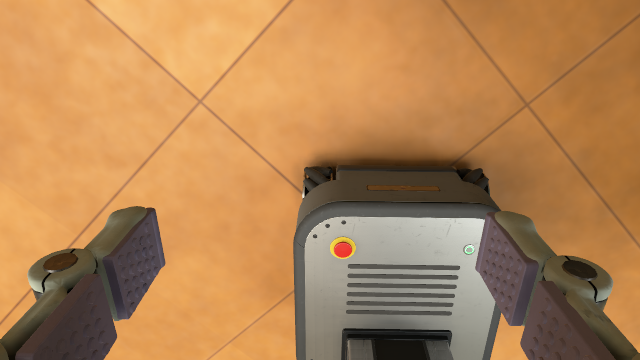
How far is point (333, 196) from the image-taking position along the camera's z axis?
2.504 ft

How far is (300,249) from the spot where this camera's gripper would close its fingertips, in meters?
0.634

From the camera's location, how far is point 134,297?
4.78 inches

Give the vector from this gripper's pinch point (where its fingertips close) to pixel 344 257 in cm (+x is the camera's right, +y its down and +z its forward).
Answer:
(4.5, 12.3, 61.7)

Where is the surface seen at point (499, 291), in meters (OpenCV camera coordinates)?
(0.054, 0.033, 0.123)

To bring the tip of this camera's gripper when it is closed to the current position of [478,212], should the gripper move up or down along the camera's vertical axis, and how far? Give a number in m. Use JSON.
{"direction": "down", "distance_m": 0.038}

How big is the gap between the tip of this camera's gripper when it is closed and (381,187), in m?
0.665

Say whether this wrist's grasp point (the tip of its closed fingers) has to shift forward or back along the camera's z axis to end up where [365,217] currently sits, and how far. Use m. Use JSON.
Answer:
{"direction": "forward", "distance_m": 0.593}

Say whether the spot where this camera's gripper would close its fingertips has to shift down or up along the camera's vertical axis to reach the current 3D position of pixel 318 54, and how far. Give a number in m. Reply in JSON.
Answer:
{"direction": "up", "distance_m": 0.279}

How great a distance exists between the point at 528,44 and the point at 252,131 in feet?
1.990

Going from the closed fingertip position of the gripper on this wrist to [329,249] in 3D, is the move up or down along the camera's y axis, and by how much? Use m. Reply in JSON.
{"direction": "down", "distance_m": 0.109}

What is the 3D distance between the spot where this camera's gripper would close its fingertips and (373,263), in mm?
655

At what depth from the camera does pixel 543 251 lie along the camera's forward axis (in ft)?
0.367

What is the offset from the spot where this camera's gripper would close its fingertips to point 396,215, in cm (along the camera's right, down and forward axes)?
(13.5, 4.4, 59.1)

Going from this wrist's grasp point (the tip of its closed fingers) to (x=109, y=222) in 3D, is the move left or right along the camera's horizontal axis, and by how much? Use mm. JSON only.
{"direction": "left", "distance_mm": 64}

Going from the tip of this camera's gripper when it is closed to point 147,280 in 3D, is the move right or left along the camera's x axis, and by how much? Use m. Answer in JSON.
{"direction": "left", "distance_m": 0.054}

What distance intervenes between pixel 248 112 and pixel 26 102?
1.608 ft

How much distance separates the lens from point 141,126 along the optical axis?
0.928 m

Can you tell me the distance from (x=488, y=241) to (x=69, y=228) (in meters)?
1.148

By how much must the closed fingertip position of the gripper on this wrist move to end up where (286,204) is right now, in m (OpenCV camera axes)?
(-0.081, 0.041, 0.865)
